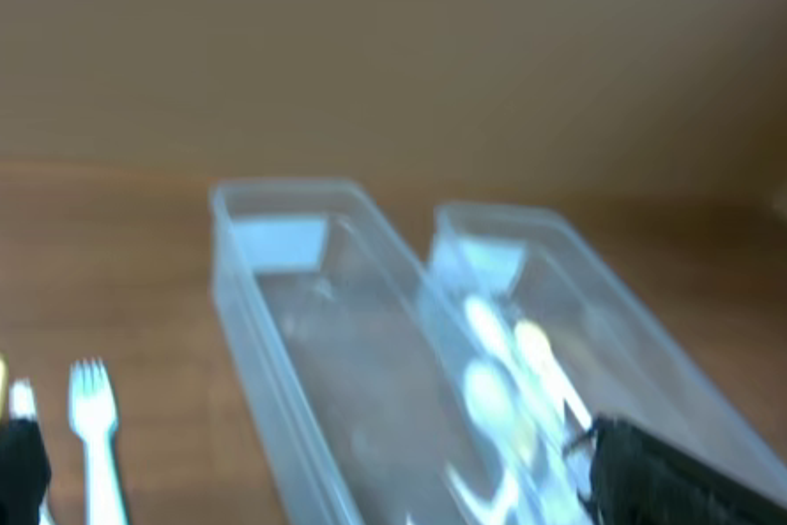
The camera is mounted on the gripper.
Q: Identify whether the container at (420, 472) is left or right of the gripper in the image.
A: Right
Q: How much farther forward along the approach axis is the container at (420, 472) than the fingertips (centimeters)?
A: 21.5 centimeters
